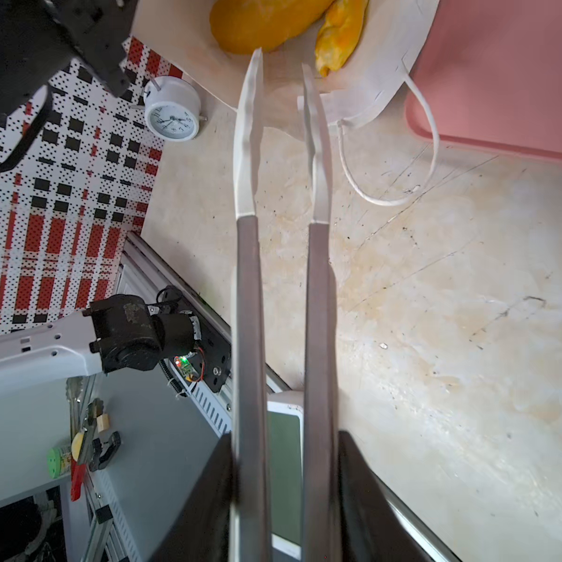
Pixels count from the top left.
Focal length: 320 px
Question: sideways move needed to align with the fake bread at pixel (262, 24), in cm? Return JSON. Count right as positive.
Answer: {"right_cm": -1.1}

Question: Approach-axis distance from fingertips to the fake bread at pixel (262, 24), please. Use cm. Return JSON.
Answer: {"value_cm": 26.2}

